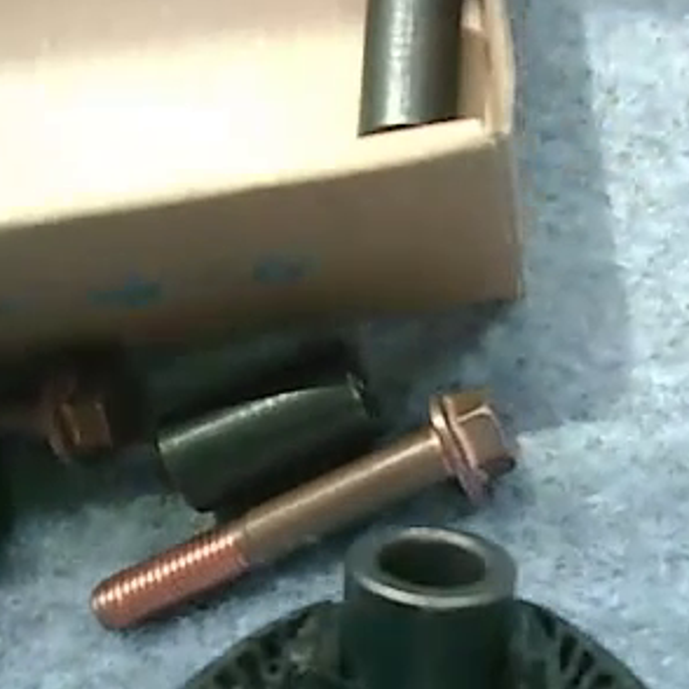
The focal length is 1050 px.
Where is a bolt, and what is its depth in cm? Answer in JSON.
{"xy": [465, 448], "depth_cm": 16.8}
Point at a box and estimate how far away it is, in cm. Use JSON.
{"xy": [22, 113], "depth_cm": 21.1}
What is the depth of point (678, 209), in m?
0.190
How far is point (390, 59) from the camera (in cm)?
18.5
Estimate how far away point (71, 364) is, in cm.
18.2
